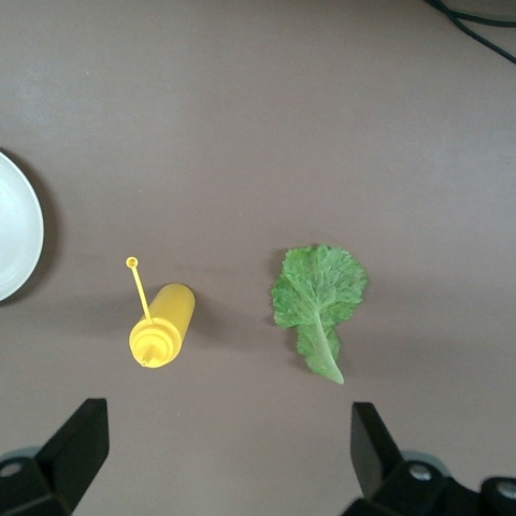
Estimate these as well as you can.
Report the depth value at the yellow squeeze bottle. (Unit: inches)
Answer: 14.5 in
How far from the tips of my gripper is the green lettuce leaf? (Unit: inches)
Answer: 13.9 in
Is the yellow squeeze bottle sitting left or right of the fingertips?
Answer: Left
